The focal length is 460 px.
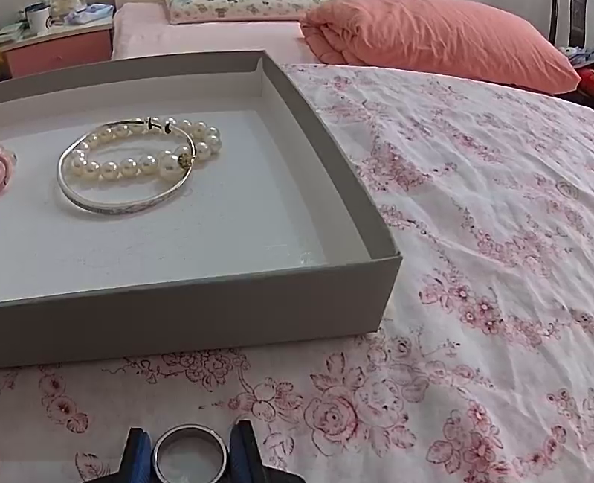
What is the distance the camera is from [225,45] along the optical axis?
1.338 m

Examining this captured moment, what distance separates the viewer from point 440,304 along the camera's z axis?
0.174 meters

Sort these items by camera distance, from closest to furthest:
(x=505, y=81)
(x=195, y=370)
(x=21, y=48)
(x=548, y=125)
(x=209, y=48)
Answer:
(x=195, y=370) → (x=548, y=125) → (x=505, y=81) → (x=209, y=48) → (x=21, y=48)

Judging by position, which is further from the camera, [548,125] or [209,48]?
[209,48]

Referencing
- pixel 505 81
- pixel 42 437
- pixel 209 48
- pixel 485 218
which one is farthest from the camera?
pixel 209 48

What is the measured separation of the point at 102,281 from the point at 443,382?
0.424 ft

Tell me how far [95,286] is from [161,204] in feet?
0.178

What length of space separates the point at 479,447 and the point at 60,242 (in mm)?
179

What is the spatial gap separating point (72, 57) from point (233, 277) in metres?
1.874

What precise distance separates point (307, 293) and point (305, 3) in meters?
1.741

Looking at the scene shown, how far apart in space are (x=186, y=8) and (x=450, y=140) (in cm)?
153.0

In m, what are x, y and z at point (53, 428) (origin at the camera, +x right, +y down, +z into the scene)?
(-0.072, 0.055, 0.115)

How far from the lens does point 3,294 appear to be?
0.152 m

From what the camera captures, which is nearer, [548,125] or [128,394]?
[128,394]

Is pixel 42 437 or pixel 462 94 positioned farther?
pixel 462 94

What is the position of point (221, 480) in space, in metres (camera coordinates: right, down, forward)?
(-0.019, 0.064, 0.110)

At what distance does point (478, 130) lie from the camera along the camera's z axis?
312mm

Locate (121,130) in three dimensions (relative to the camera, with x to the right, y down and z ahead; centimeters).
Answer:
(-9.5, -6.5, 24.0)

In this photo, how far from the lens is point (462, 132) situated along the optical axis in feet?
0.999

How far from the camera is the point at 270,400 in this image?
0.134 meters

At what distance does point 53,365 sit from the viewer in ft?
0.430

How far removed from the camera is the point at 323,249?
187 millimetres

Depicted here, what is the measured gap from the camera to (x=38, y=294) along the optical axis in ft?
0.506
